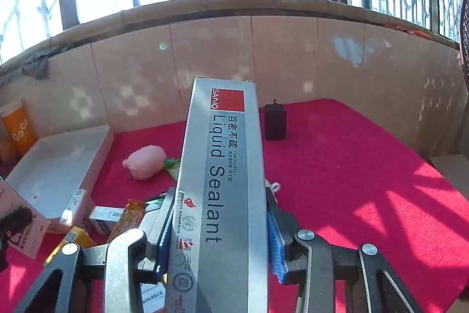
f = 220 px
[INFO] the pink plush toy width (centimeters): 7.2
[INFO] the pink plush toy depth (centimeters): 35.9
